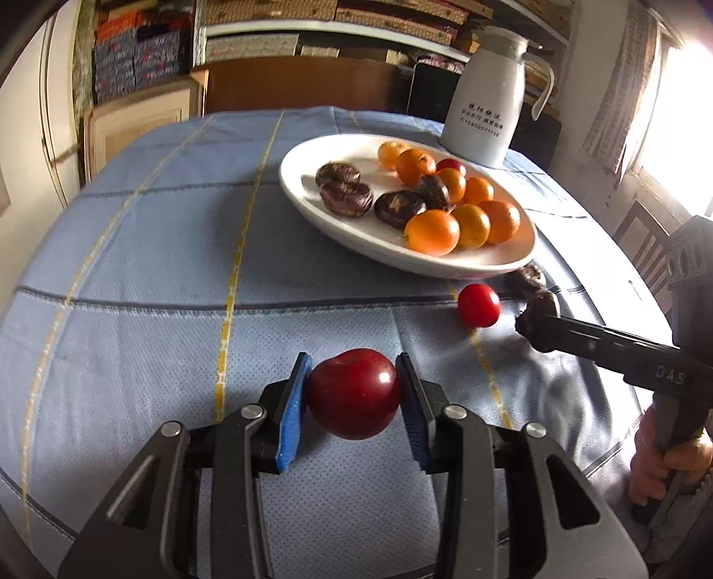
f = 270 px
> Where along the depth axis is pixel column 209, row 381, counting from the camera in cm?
Approximately 12.6 centimeters.
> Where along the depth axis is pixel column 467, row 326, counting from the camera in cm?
Approximately 17.6 centimeters.
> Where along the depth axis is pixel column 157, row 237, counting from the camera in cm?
Approximately 19.1 centimeters.
